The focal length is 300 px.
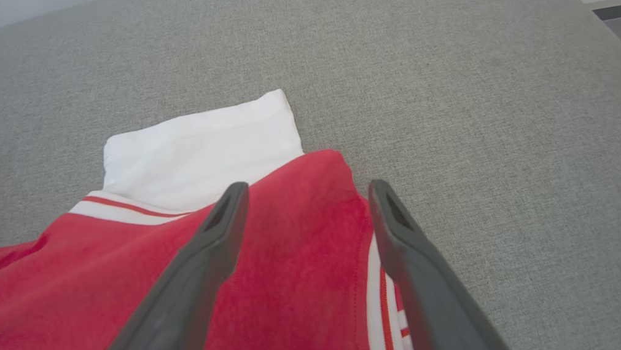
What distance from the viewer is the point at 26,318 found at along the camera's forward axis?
5.95 inches

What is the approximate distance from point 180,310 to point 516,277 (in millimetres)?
173

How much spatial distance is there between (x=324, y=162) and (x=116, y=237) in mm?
129

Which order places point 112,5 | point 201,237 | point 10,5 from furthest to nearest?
point 10,5, point 112,5, point 201,237

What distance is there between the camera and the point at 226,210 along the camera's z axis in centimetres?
9.5

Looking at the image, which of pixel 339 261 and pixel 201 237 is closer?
pixel 201 237

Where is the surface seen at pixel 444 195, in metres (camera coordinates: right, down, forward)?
(0.082, 0.013, 0.181)

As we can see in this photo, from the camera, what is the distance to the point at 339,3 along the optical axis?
0.893 ft

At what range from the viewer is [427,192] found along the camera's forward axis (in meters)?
0.182

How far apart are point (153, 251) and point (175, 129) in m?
0.094

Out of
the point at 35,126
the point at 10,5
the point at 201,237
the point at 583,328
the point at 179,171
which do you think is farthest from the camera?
the point at 10,5

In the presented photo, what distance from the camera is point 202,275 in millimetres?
72

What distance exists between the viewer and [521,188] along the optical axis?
0.178 m

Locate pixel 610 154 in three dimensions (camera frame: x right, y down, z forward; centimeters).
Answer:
(19.7, -1.4, 18.3)

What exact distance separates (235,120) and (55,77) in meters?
0.188

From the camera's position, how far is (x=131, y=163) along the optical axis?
0.207 m

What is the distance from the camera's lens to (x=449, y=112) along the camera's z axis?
0.206m

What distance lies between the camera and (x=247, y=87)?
0.232 metres

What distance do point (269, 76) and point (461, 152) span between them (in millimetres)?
150

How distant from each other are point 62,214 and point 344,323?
18.8 centimetres

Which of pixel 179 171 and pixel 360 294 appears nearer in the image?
pixel 360 294

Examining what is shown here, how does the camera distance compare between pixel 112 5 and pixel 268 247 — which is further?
pixel 112 5

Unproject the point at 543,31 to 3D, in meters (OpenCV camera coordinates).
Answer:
(0.194, -0.120, 0.239)
